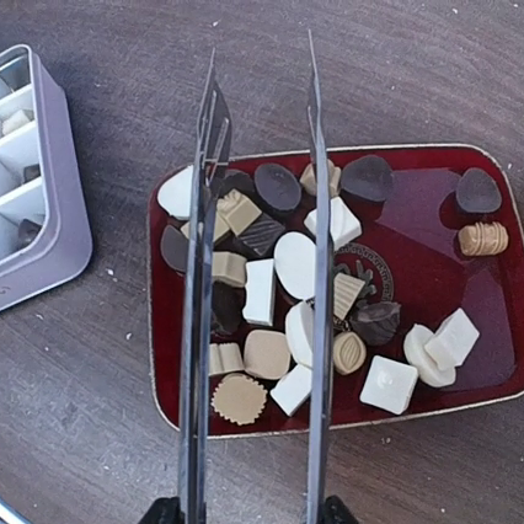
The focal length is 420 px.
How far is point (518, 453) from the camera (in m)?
0.217
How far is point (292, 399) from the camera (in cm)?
21.3
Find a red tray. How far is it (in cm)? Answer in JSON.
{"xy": [408, 246], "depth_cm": 25.0}
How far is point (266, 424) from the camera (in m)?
0.221
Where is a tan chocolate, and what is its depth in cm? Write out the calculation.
Location: (266, 351)
Endpoints: (266, 331), (266, 378)
Span in the image = 378 - 331 = 47 px
Physical span ≈ 2.6 cm
Distance from the camera = focal length · physical span / span in the image = 420 · 2.6 / 47 = 23.2 cm
